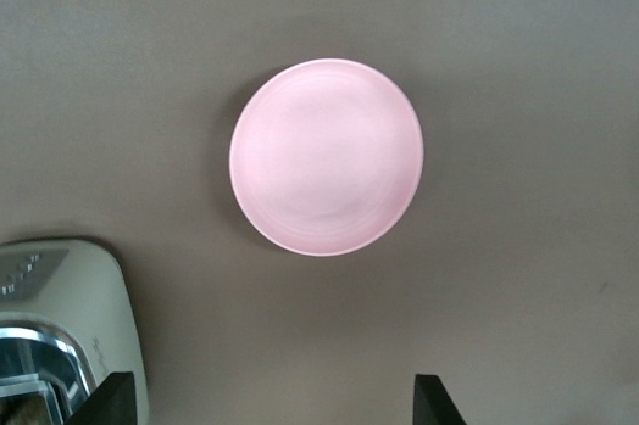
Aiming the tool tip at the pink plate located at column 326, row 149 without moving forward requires 33 millimetres to the right and 111 millimetres up.
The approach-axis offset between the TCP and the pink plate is 337 millimetres.
